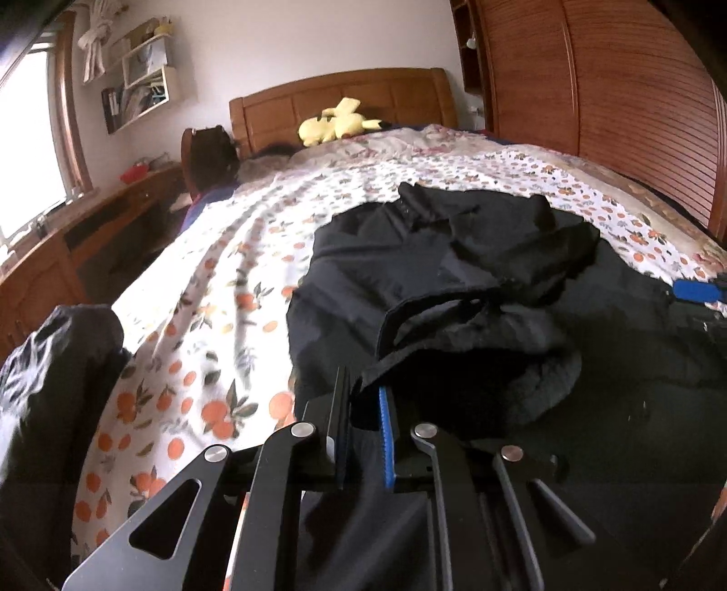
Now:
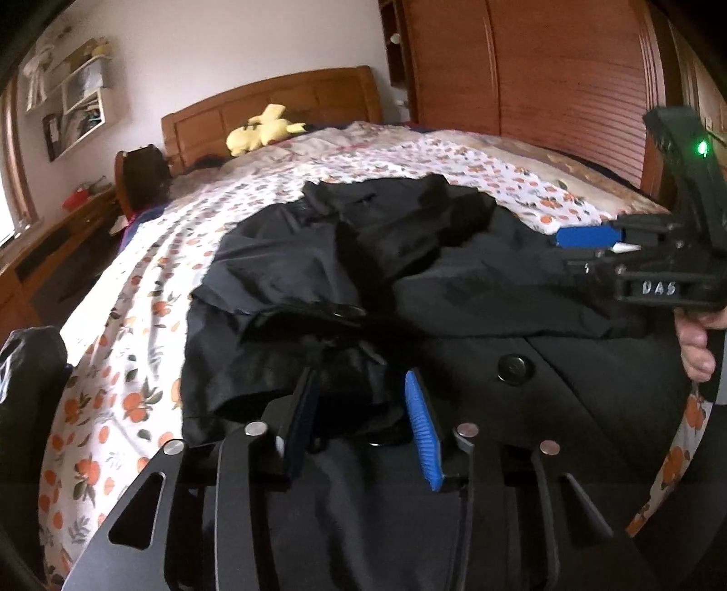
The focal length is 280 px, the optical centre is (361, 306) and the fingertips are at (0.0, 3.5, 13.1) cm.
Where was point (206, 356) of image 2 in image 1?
[325, 372]
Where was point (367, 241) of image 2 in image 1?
[493, 262]
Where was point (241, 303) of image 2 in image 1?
[363, 312]
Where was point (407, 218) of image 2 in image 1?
[532, 243]
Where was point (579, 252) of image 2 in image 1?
[698, 309]
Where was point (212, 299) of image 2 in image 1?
[323, 302]
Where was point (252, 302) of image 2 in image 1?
[376, 312]
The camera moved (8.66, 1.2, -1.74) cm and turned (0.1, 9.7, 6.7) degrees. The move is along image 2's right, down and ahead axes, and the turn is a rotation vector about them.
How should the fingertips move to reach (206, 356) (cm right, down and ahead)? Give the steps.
Match in image 1: (325, 372)
Lens distortion: too large to triangulate
Depth ≈ 22.9 cm
Right of the camera ≈ -14.4 cm
Down from the camera ≈ 4.6 cm
From the fingertips = (right, down, depth) - fingertips = (-14.4, 4.6, 22.9) - (0.0, 3.5, 13.1) = (-14.4, 1.1, 9.8) cm
Between the fingers? no
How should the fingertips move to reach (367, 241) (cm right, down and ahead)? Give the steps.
Match in image 1: (493, 262)
Lens distortion: too large to triangulate
Depth ≈ 30.8 cm
Right of the camera ≈ 0.7 cm
Down from the camera ≈ -7.3 cm
From the fingertips = (right, down, depth) - fingertips = (0.7, -7.3, 30.8) - (0.0, 3.5, 13.1) = (0.7, -10.8, 17.7) cm
Between the fingers? no
